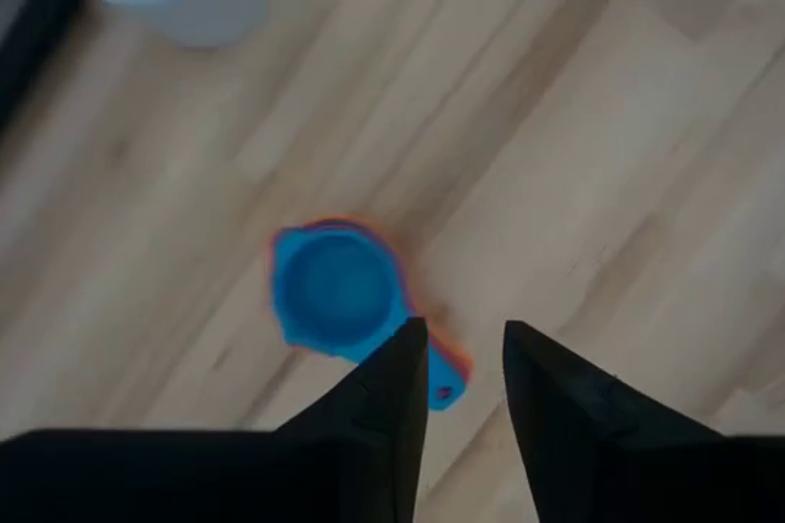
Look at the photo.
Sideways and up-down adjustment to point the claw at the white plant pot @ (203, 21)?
14.4cm to the left and 9.6cm up

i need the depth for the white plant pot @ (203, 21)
approx. 27.3cm

